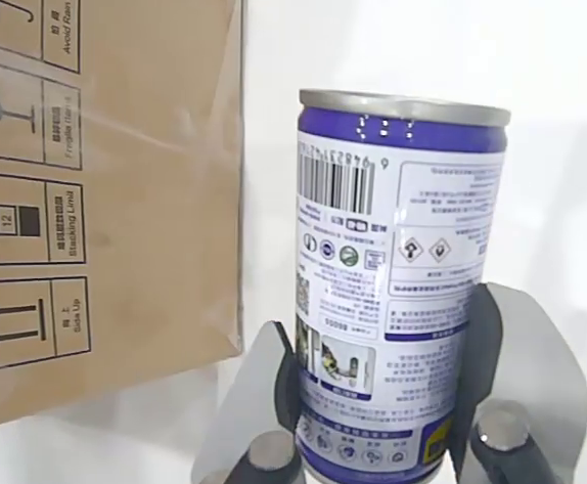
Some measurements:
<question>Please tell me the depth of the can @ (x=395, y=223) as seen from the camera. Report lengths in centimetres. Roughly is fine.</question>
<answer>Maybe 9 centimeters.</answer>
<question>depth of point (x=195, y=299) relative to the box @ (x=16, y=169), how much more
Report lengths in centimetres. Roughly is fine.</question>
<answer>That's about 8 centimeters.</answer>
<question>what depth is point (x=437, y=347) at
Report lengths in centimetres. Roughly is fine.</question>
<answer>It's 10 centimeters away.</answer>
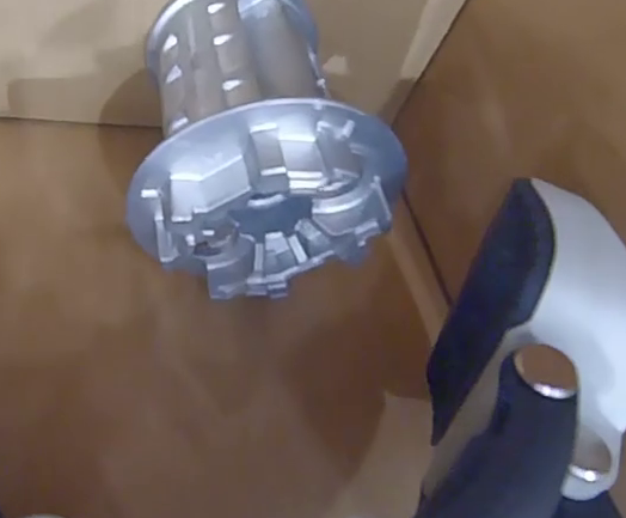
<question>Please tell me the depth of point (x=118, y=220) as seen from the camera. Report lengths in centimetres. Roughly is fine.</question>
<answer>Maybe 15 centimeters.</answer>
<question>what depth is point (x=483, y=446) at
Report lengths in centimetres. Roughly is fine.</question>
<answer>It's 8 centimeters away.</answer>
